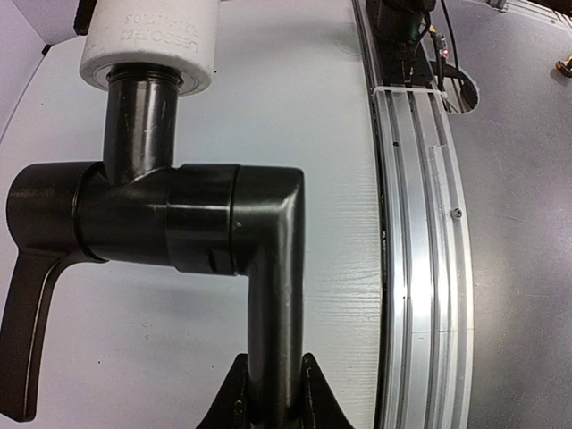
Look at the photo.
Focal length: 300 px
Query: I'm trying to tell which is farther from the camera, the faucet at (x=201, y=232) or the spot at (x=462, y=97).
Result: the spot at (x=462, y=97)
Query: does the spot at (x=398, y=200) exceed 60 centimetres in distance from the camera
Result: no
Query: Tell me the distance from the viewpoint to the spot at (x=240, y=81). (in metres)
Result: 0.398 metres
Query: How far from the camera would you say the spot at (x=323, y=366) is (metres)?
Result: 0.266 metres
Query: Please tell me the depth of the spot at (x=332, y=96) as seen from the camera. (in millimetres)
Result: 374 millimetres
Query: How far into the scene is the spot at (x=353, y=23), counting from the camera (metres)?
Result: 0.424 metres
